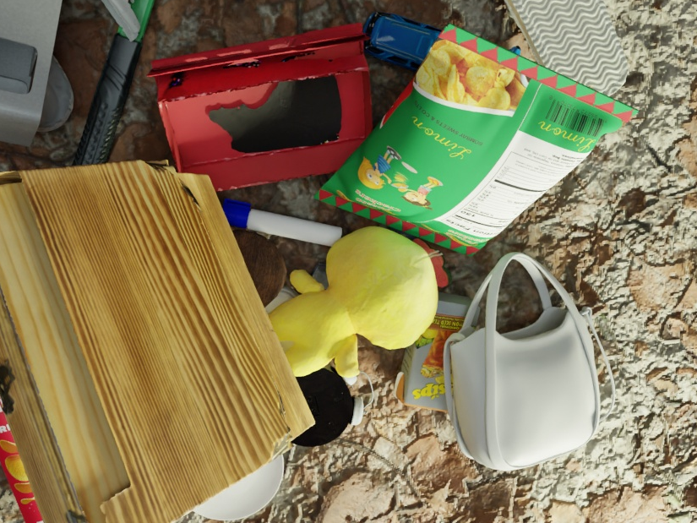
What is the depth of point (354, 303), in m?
0.762
